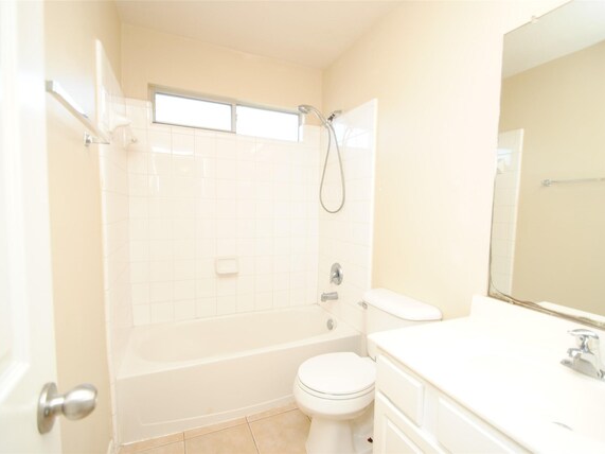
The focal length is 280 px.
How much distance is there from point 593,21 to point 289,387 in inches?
88.2

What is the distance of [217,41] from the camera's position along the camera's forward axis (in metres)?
2.14

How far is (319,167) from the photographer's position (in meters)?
2.60

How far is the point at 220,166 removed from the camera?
2277mm

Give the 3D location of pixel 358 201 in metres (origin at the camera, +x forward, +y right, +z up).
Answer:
(2.05, 0.40, 0.19)

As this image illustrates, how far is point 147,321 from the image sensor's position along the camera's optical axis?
2.15m

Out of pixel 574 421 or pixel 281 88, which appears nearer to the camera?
pixel 574 421

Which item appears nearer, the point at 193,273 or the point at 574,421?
the point at 574,421

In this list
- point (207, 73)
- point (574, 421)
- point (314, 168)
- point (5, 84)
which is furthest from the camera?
point (314, 168)

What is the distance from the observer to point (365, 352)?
196cm

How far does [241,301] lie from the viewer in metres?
2.42

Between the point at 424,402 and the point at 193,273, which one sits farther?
the point at 193,273

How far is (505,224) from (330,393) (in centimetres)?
106

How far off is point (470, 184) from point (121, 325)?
208 cm

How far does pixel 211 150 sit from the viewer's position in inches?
88.0

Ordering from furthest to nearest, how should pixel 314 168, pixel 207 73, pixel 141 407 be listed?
pixel 314 168, pixel 207 73, pixel 141 407

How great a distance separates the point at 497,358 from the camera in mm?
984

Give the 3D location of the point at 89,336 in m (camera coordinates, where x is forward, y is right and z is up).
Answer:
(1.16, -0.87, -0.45)

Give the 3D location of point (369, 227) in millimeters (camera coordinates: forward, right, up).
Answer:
(1944, 457, -4)

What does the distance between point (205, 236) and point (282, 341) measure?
1120 millimetres

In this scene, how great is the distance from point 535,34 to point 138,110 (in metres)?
2.25

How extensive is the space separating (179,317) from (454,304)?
1.93m

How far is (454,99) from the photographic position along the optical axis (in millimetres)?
1344
